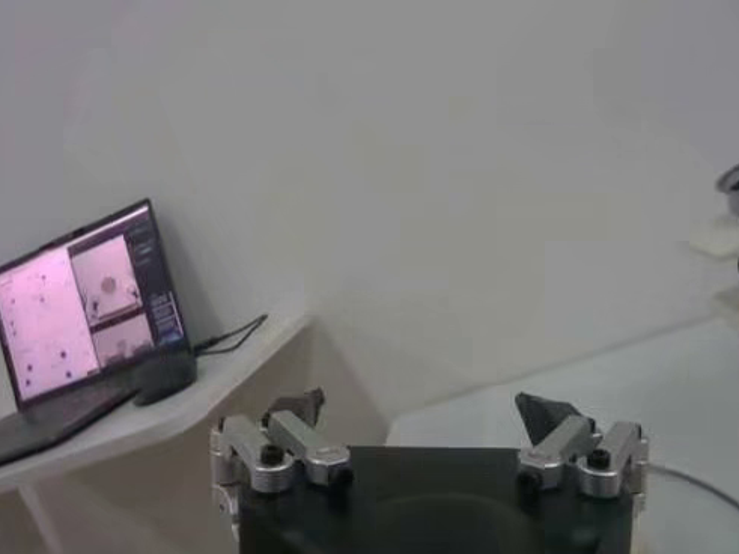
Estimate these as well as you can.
**Question:** For the spot at column 697, row 60 and the spot at column 672, row 456, which is farther from the camera? Tell me briefly.
**Answer:** The spot at column 697, row 60.

**Question:** Does the spot at column 175, row 106 or the spot at column 659, row 273 sit farther from the camera? Answer in a sentence.
**Answer:** The spot at column 175, row 106 is deeper.

**Question:** From the camera, how far is the lit laptop at column 79, row 310? Tell me briefly.
**Answer:** Looks like 32.2 in.

**Question:** Of the spot at column 590, row 414 and the spot at column 223, row 280, which sits deeper in the scene? Tell me briefly.
**Answer:** Probably the spot at column 223, row 280.

**Question:** Report the point-to-point distance between the lit laptop at column 79, row 310 and the spot at column 659, row 273. Tell me briefly.
**Answer:** Estimated: 34.4 in.

**Question:** Find the depth of the spot at column 173, row 285. Tell me briefly.
**Answer:** Roughly 32.1 in.

**Question:** Straight-line distance, the spot at column 223, row 280 to the spot at column 173, row 285? Answer in a sentence.
**Answer:** It's about 3.4 in.

